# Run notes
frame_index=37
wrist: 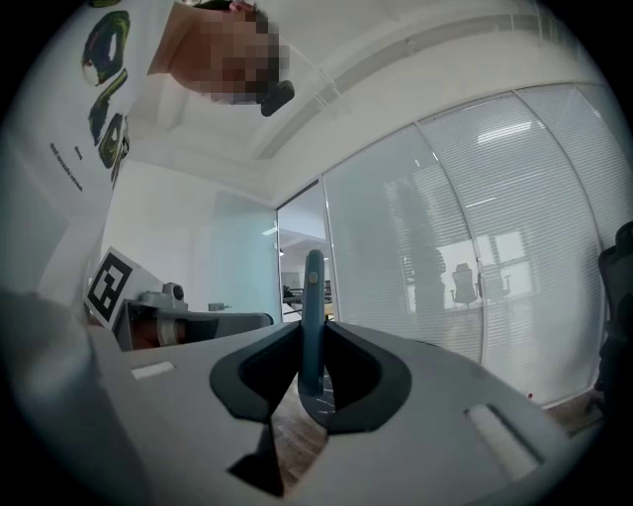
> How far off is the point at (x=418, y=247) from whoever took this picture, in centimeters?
That's 94 centimetres.
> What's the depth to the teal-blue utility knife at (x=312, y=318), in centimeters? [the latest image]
Around 10 centimetres.
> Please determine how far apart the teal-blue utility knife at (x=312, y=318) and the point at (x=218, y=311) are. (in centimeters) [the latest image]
My estimate is 174 centimetres.
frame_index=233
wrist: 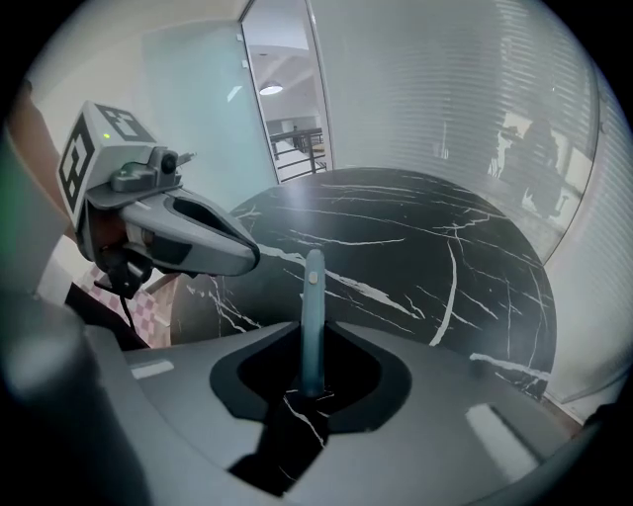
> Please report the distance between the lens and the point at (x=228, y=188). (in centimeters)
Looks like 132 centimetres.
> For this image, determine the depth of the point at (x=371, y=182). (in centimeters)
Somewhere near 43 centimetres.
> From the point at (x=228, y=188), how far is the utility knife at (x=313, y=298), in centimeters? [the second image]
I get 163 centimetres.
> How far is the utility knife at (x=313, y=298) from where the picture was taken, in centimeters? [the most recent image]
About 11 centimetres.
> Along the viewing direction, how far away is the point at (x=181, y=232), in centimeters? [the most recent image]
Estimated at 8 centimetres.
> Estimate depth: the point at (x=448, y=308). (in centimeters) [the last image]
Estimated at 13 centimetres.
